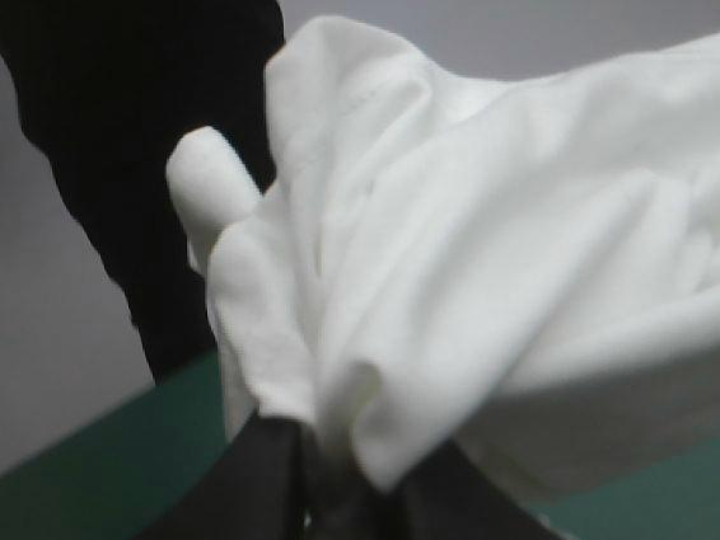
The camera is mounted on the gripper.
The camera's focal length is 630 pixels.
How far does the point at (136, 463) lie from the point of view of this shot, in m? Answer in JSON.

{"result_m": 0.665}

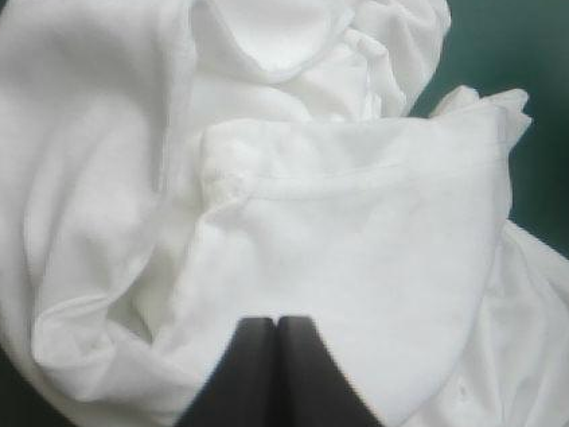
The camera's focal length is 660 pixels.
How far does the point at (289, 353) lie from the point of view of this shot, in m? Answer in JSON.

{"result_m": 0.101}

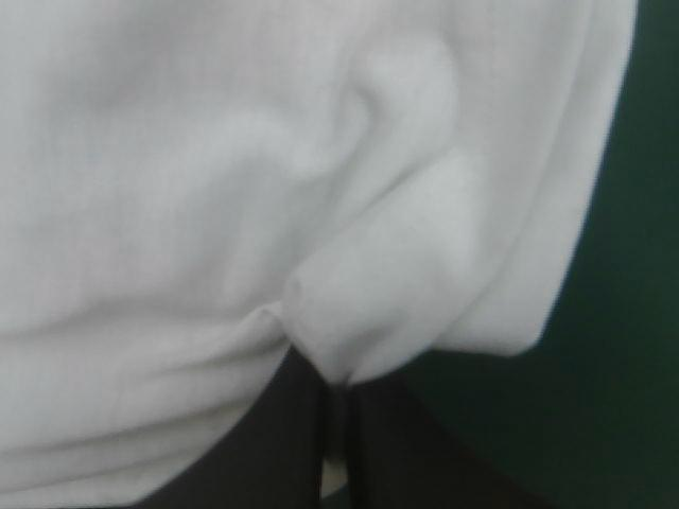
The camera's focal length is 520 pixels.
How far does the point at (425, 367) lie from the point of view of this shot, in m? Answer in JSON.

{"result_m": 0.113}

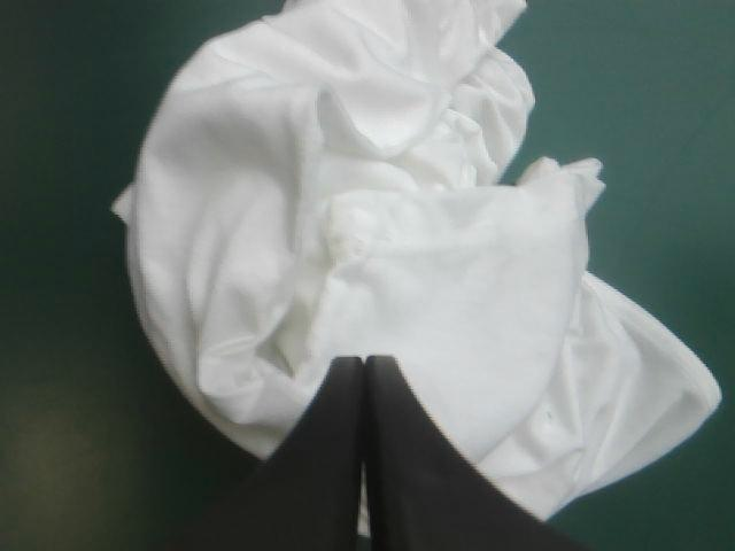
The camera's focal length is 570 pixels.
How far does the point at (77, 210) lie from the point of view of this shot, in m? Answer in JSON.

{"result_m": 0.251}

